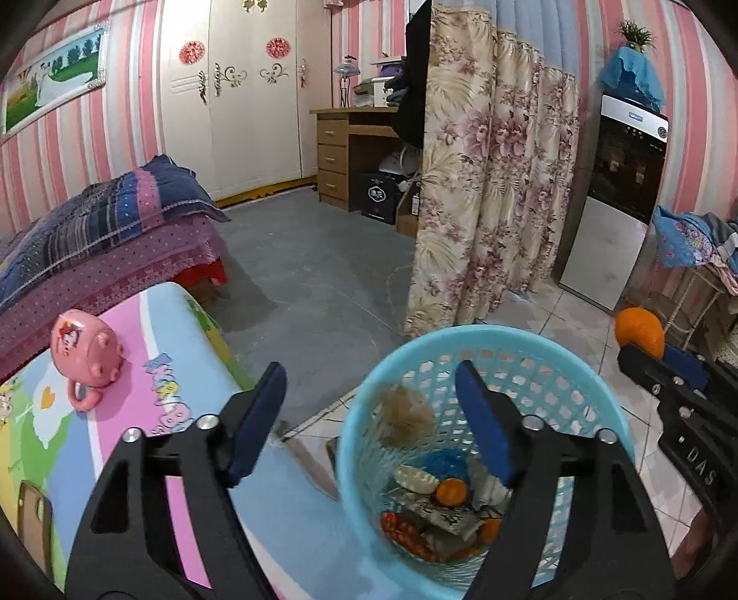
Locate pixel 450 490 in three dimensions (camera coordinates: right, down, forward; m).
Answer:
(0.103, 0.248, 0.286)

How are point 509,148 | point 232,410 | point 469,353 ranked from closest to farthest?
point 232,410 < point 469,353 < point 509,148

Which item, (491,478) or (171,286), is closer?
(491,478)

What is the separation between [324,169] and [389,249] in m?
0.94

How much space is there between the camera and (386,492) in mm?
286

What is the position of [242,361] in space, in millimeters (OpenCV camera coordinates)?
(-415, 223, 855)

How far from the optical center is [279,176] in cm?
233.4

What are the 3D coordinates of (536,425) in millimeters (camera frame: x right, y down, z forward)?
(51, 40, 69)

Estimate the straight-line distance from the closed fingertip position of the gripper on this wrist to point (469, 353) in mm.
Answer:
177

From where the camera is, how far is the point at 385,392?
0.22 metres

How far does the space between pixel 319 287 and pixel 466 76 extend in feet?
3.18

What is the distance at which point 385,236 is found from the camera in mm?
1619

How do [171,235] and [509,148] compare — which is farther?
[171,235]

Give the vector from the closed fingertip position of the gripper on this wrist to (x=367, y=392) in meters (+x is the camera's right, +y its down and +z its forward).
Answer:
(0.000, 0.039, 0.074)

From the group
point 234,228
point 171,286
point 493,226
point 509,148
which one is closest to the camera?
point 171,286

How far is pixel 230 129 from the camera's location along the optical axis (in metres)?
1.82

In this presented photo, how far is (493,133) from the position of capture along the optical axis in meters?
0.56

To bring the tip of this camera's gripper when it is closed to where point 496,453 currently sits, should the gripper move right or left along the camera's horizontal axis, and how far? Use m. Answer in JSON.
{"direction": "right", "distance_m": 0.038}

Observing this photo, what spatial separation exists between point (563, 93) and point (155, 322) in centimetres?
120.8

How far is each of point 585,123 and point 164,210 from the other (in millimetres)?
1927

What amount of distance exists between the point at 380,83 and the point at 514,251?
1.57 metres

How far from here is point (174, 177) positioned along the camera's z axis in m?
0.84

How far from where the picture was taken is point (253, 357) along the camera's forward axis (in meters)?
0.88

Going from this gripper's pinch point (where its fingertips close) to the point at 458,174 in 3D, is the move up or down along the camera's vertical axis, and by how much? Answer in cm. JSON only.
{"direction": "up", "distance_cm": 28.7}

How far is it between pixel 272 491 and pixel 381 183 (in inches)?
69.30

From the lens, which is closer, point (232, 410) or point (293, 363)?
point (232, 410)

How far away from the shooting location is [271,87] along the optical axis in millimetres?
1838
